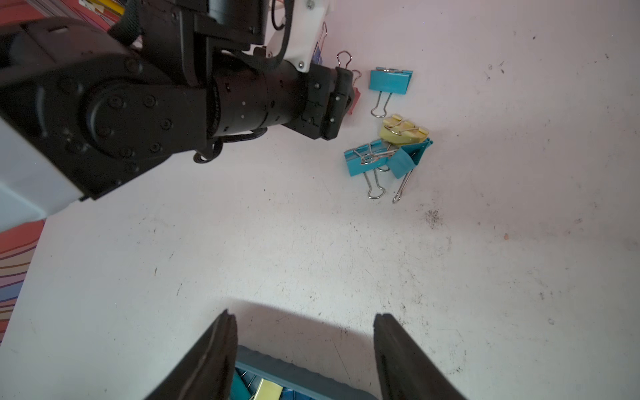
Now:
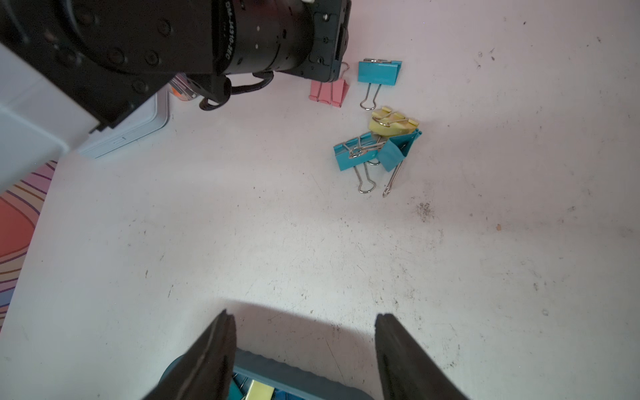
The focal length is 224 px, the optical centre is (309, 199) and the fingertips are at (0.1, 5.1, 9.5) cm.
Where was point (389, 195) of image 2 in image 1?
[399, 201]
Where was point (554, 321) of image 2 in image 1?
[559, 330]
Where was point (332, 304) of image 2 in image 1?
[340, 307]
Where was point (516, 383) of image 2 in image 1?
[521, 389]
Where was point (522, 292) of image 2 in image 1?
[529, 300]
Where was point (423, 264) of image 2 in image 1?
[430, 270]
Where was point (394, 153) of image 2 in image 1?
[404, 161]
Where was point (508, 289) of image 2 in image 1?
[515, 298]
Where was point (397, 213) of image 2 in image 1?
[406, 220]
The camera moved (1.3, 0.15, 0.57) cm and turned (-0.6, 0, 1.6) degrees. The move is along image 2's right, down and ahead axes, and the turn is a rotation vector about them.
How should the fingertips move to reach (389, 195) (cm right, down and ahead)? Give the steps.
Match in image 1: (399, 201)
Lens distortion: small, but non-square pixels can throw off triangulation
Estimated depth ≈ 27.1 cm
Right of the camera = (x - centre x) * depth / focal length = (389 - 309) * 27.1 / 224 = 9.7 cm
Down from the camera = (y - centre y) * depth / focal length = (195 - 199) * 27.1 / 224 = -0.5 cm
Offset = (right, down, depth) - fingertips = (9.7, -0.5, 27.1) - (0.1, 5.1, 9.5) = (9.6, -5.6, 17.6) cm
Between the fingers? no
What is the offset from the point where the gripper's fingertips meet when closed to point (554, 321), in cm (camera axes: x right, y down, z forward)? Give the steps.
Match in image 1: (559, 330)
Lens distortion: small
With the camera's turn undone = (559, 330) rotated by (0.6, 0, -1.6) degrees = (561, 320)
Parallax in x = 561 - 554 = 7 px, too small to triangulate
Estimated depth ≈ 20.4 cm
Right of the camera ≈ 22.3 cm
Down from the camera ≈ 10.3 cm
Offset = (right, down, depth) - fingertips = (22.3, 10.3, 20.4) - (0.1, 5.1, 9.5) = (22.2, 5.2, 10.9) cm
Between the fingers? no
